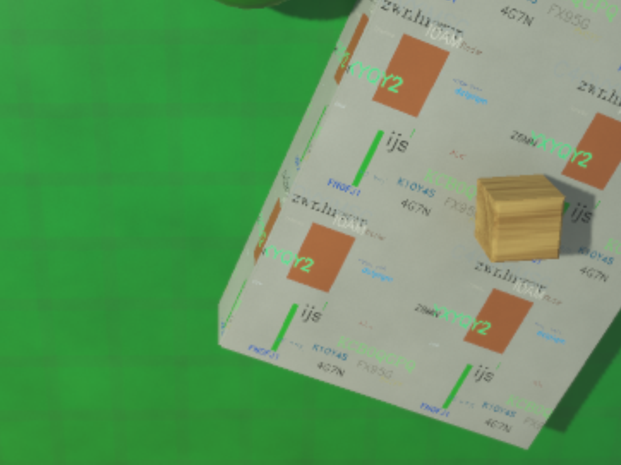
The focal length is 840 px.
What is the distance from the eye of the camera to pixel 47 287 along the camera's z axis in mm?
368

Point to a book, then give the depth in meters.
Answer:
(498,81), 0.313 meters

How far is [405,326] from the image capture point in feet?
1.165

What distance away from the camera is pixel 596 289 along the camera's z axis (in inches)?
14.01

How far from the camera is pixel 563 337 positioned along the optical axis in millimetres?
365

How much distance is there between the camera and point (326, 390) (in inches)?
16.01

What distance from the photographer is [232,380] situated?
39.9 centimetres

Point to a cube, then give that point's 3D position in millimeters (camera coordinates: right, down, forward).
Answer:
[518, 218], at (74, -5, 310)

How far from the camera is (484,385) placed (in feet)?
1.219
